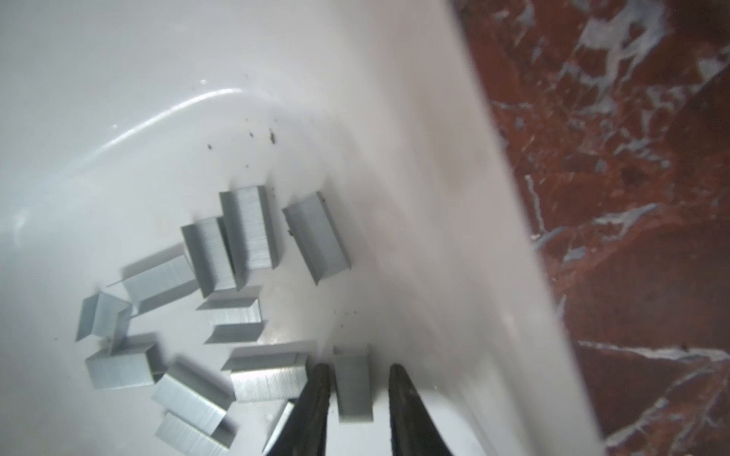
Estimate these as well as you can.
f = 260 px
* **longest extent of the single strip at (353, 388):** 0.030 meters.
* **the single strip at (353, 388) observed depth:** 0.095 meters.
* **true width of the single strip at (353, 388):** 0.013 meters.
